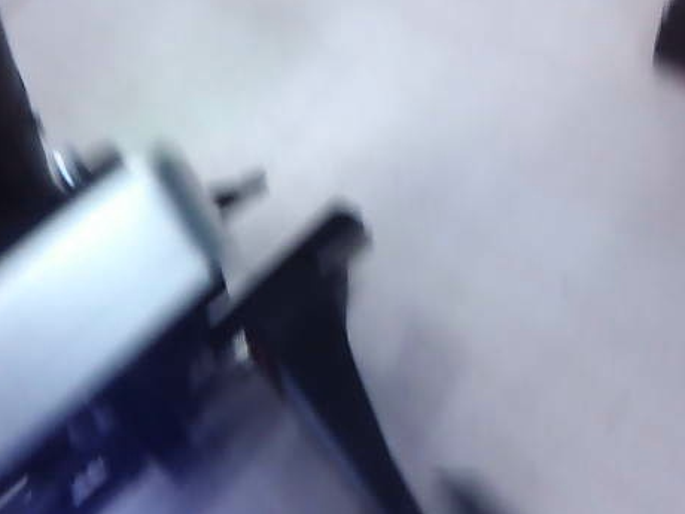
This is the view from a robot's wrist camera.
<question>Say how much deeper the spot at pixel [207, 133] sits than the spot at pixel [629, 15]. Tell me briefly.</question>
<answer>Just about 4.3 cm.</answer>
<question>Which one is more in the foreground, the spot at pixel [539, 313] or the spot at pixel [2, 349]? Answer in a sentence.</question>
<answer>It looks like the spot at pixel [2, 349] is nearer.</answer>
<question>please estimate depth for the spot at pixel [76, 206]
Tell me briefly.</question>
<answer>10.2 cm.</answer>
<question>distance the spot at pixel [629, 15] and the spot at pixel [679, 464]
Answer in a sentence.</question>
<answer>I get 16.0 cm.</answer>
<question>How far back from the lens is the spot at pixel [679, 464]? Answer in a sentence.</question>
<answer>I'd estimate 19.8 cm.</answer>
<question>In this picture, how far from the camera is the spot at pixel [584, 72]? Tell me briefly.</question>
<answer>25.3 cm from the camera.</answer>
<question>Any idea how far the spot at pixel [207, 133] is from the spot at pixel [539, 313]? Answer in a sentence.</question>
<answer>It comes to 16.3 cm.</answer>
